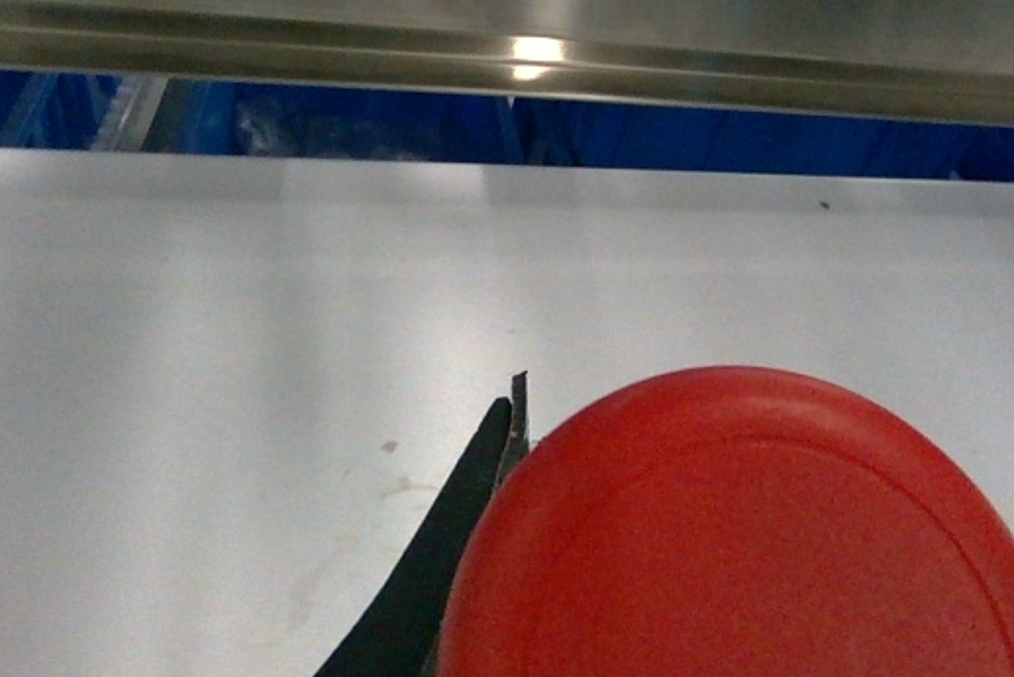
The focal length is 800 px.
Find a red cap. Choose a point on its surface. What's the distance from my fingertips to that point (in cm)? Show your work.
Where the fingertips would meet: at (634, 433), depth: about 10.0 cm
Red cap: at (728, 536), depth: about 6.3 cm
Ahead = object depth - fingertip depth = 6.3 - 10.0 = -3.7 cm
Right of the fingertips: about 0.4 cm
Down from the fingertips: about 0.0 cm
Total distance = sqrt(ahead^2 + right^2 + down^2) = sqrt((-3.7)^2 + 0.4^2 + 0.0^2) = 3.7 cm
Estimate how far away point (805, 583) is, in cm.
6.4
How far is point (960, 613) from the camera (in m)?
0.062
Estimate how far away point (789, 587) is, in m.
0.064
